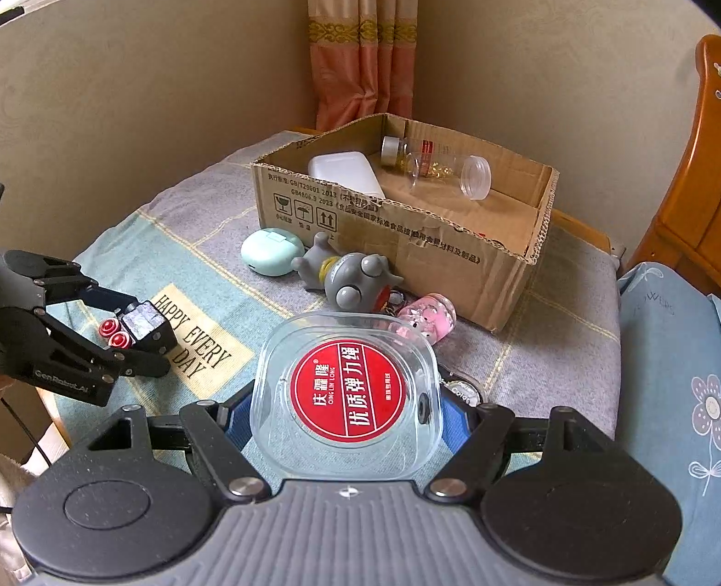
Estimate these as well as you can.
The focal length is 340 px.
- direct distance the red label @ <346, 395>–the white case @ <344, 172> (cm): 24.6
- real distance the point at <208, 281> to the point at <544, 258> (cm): 34.9
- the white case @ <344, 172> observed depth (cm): 30.8
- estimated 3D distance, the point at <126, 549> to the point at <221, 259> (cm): 30.2
